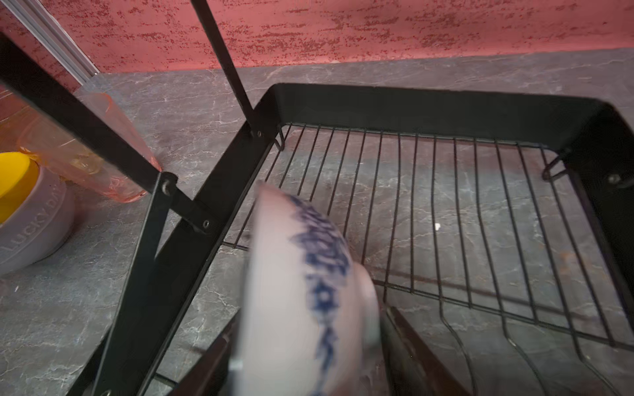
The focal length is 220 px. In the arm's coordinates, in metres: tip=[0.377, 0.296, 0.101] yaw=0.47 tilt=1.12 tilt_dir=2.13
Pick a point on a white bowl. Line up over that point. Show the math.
White bowl: pixel (309, 319)
Where the gripper would land: (331, 341)
Offset right in the picture ≈ 0.008 m (measured parallel to the ground, though from here the point appears left of the landing spot)
Offset up in the picture ≈ -0.007 m (measured parallel to the ground, though from here the point appears above the landing spot)
Picture right, in the arm's axes = (cos(yaw), sin(yaw)) = (cos(0.47), sin(0.47)) = (0.892, 0.453)
Picture up, in the arm's axes = (-sin(yaw), cos(yaw)) = (-0.453, 0.892)
Move = offset right × picture right + offset up × picture up = 0.008 × (0.892, 0.453) + (-0.007) × (-0.453, 0.892) = (0.010, -0.003) m
Goal = tip + move = (0.377, 0.296) + (0.010, -0.003) = (0.387, 0.293) m
Length of the move = √(0.010² + (-0.003)²) = 0.010 m
Already lined up (within 0.02 m)? 0.010 < 0.02, so yes
